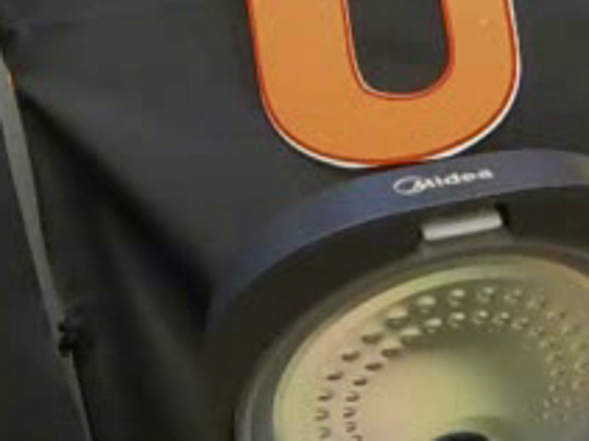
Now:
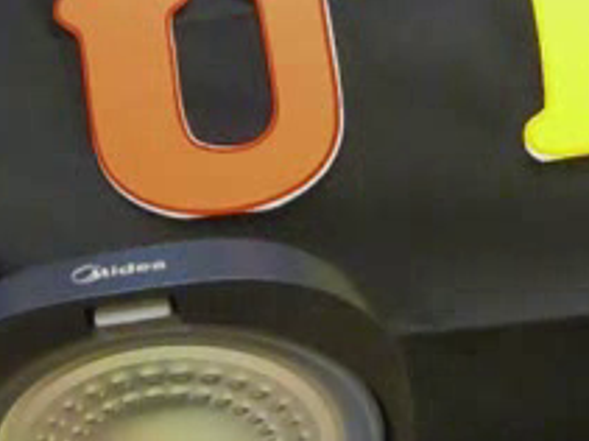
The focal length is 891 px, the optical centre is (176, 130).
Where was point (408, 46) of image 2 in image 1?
out of view
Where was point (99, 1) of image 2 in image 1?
out of view
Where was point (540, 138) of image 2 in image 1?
out of view
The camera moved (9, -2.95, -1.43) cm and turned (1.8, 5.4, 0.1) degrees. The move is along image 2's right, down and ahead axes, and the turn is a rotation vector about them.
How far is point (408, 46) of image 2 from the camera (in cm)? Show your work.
Match in image 1: out of view, so can't triangulate
Estimated depth ≈ 82.4 cm
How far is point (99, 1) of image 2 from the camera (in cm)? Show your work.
Match in image 1: out of view, so can't triangulate
Estimated depth ≈ 95.4 cm
